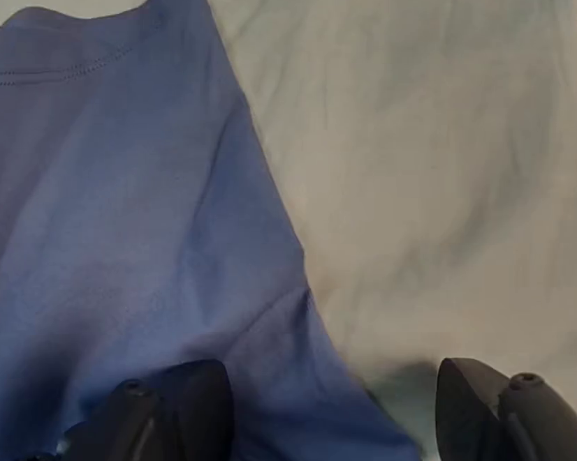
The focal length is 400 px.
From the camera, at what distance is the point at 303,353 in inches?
3.97

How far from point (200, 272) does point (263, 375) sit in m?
0.03

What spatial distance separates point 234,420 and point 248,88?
4.05 inches

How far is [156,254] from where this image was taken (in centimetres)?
10.7

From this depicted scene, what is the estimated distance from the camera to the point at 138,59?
124mm

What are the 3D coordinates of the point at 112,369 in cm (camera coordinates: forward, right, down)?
(11.0, -5.4, 4.3)

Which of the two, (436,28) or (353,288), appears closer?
(353,288)

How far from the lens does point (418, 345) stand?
9.9cm

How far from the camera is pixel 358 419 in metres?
0.10

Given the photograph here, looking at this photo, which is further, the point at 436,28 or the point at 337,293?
the point at 436,28

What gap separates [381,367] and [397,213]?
4.3 centimetres

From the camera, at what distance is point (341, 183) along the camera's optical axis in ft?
0.37

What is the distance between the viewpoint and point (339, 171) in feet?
0.37

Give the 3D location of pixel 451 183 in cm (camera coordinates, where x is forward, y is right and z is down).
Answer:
(11.2, 4.9, -1.4)

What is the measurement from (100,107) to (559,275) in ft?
0.51

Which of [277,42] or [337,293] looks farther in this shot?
[277,42]

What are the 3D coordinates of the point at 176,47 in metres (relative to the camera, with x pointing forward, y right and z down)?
(0.124, -0.040, -0.062)

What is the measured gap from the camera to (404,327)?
10.1cm

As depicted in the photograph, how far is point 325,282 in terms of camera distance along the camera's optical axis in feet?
0.34

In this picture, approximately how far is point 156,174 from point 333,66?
0.07 meters

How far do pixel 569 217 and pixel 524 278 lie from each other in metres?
0.03
